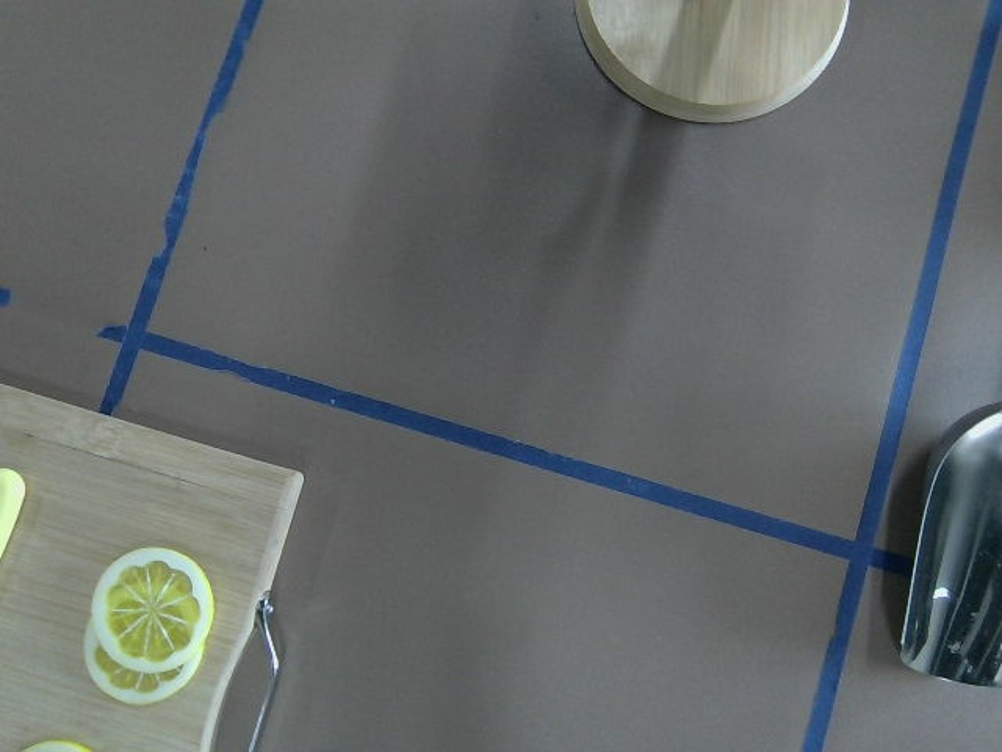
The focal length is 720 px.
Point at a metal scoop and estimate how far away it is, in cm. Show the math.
Position in the image: (951, 641)
Edge pixels: (951, 426), (951, 679)
Span in the image = 679 - 426 = 253 px
True span ~ 12.8 cm
Distance = focal length * true span / span in the image = 720 * 12.8 / 253 = 36.4 cm
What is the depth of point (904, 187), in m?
0.398
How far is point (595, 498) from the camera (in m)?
0.380
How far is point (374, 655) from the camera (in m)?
0.371
